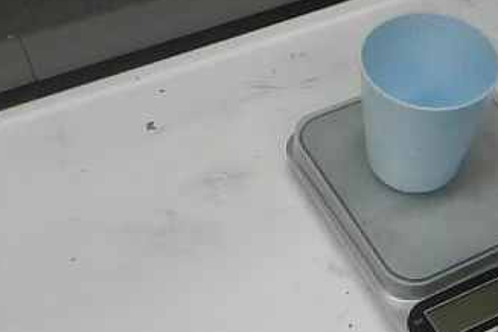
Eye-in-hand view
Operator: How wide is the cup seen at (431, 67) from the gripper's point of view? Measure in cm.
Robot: 6.6 centimeters.
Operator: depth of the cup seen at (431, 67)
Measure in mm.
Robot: 432 millimeters.
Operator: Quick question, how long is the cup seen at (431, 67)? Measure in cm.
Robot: 9.9 centimeters.
